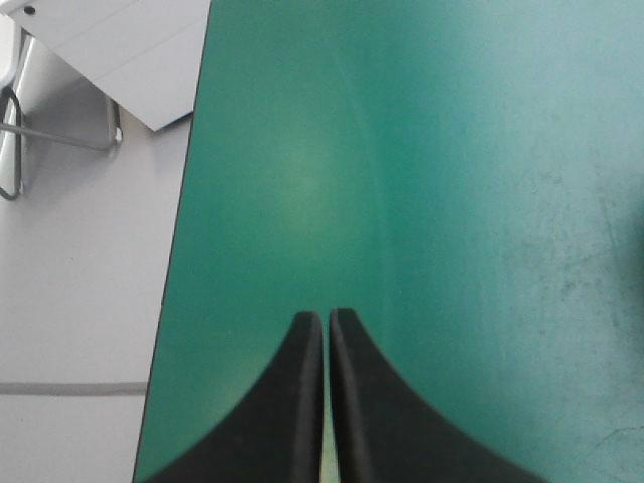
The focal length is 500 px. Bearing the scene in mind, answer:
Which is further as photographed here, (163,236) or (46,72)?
(46,72)

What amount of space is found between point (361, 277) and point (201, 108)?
253 mm

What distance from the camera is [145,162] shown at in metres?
1.497

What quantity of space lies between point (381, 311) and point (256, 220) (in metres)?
0.140

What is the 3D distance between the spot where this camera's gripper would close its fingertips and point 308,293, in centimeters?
28.1

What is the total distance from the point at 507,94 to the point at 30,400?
141.1 centimetres

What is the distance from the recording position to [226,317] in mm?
416

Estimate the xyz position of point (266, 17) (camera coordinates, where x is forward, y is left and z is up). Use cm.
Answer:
(53.0, 5.5, 21.1)

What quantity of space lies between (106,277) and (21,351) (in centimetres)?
31.4

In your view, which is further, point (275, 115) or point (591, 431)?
point (275, 115)

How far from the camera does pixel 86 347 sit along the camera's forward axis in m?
1.315

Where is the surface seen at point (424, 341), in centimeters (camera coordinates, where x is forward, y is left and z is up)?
(35.7, -7.6, -9.0)

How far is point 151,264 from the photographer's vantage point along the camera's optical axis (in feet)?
4.412

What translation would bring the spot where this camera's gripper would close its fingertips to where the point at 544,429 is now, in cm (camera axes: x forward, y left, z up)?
(19.5, -14.0, -10.2)

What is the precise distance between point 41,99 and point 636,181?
6.196 ft

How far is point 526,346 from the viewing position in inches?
13.17

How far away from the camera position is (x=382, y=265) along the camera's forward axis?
38.8 cm

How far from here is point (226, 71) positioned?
20.48 inches

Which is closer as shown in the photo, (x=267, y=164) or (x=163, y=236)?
(x=267, y=164)

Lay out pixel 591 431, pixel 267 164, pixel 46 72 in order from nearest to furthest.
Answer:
pixel 591 431 → pixel 267 164 → pixel 46 72

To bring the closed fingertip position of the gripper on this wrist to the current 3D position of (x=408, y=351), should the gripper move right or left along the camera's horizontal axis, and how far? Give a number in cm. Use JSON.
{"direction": "right", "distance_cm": 6.3}

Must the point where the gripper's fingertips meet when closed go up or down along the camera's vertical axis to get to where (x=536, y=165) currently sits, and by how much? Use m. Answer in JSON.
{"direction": "up", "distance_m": 0.070}

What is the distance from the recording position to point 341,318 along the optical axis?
0.371 ft

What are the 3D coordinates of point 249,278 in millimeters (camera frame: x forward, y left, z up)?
(423, 59, -52)

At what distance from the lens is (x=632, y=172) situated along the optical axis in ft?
1.157

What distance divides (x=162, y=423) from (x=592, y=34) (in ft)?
1.516

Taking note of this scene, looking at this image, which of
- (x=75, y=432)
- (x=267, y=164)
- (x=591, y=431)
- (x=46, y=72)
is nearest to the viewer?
(x=591, y=431)
